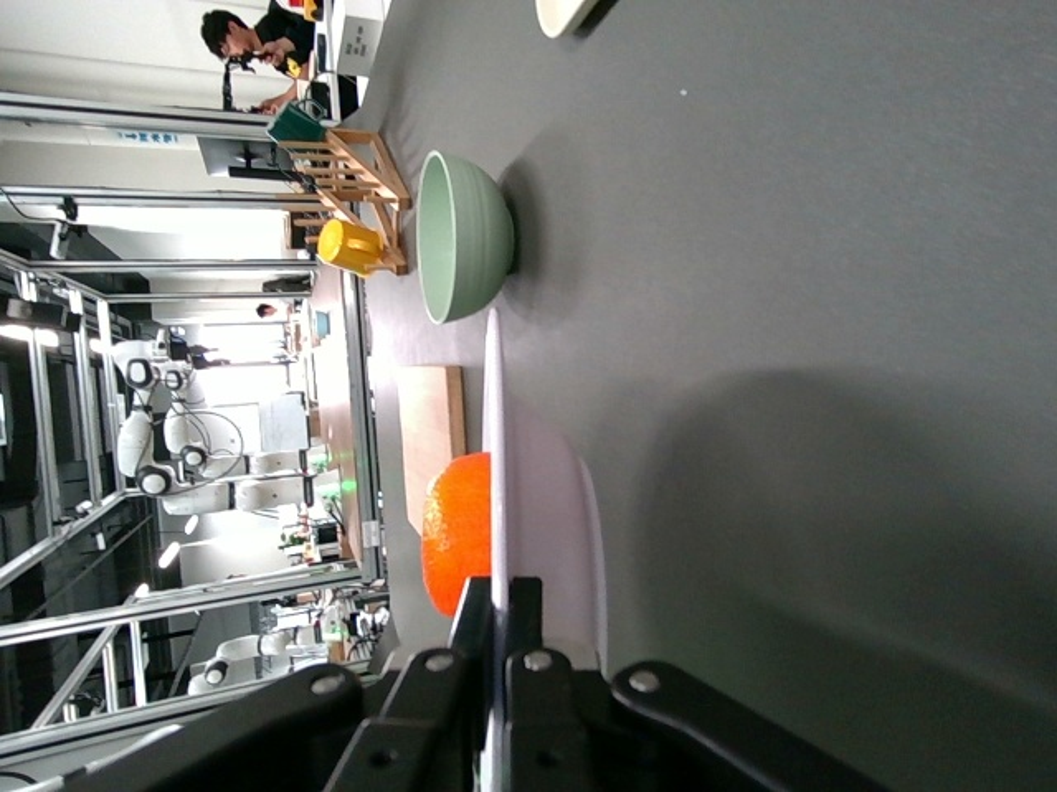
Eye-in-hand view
The longest side of the yellow cup at (347, 246) is approximately 9.2 centimetres.
From the camera's viewpoint, the farther of the yellow cup at (347, 246) and the orange is the yellow cup.
The breadth of the yellow cup at (347, 246) is about 6.2 centimetres.
From the viewpoint of this photo, the bowl at (464, 226) is 44.3 centimetres away.
